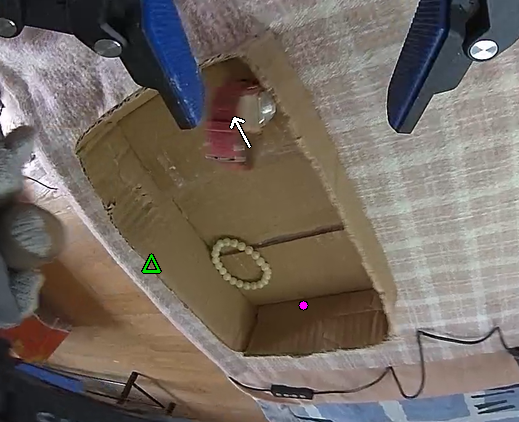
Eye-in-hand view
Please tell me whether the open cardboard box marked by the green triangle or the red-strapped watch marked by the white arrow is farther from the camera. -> The open cardboard box.
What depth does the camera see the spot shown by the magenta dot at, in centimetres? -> Roughly 36.9 cm.
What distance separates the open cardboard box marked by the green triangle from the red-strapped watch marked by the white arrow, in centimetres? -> Roughly 16.6 cm.
